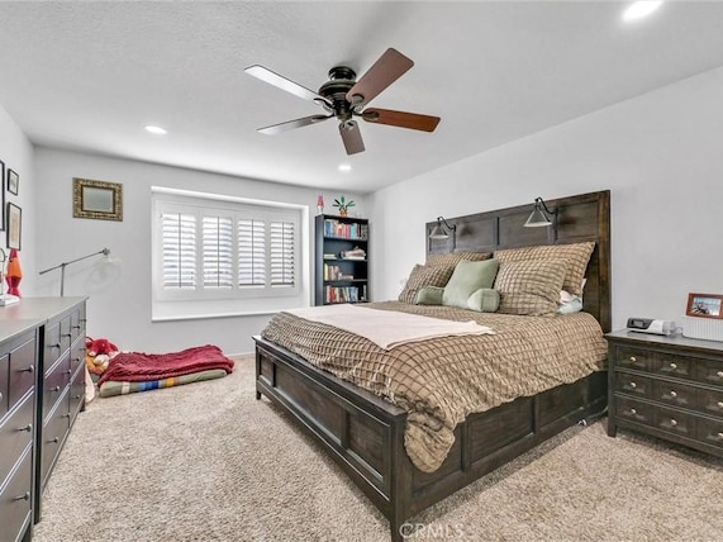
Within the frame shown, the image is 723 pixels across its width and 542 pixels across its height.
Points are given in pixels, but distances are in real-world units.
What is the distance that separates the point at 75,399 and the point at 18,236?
5.34 ft

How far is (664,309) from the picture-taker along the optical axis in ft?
7.77

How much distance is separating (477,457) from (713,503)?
1.10 metres

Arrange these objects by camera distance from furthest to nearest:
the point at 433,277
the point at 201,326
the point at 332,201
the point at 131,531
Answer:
1. the point at 332,201
2. the point at 201,326
3. the point at 433,277
4. the point at 131,531

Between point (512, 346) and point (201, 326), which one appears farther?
point (201, 326)

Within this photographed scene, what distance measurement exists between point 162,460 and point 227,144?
9.02ft

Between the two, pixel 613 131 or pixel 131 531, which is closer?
pixel 131 531

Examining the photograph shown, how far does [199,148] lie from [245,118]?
3.25ft

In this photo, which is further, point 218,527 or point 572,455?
point 572,455

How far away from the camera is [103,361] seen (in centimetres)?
348

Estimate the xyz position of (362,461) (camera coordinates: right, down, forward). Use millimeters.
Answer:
(11, 919, 1656)

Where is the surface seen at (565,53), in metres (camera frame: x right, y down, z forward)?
(1.22, -1.29, 1.99)

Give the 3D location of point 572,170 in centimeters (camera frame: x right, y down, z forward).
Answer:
(184, -87, 289)

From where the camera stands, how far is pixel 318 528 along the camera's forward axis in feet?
4.94

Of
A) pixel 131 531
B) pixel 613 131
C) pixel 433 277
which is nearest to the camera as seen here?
pixel 131 531

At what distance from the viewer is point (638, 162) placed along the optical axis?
2480mm

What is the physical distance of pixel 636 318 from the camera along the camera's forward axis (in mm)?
2393

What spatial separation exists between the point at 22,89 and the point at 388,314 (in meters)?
3.00

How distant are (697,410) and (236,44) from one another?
132 inches

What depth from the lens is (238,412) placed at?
2799 millimetres

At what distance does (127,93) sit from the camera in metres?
2.50

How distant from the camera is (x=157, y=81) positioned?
2.35m

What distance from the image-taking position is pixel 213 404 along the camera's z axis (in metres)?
2.99
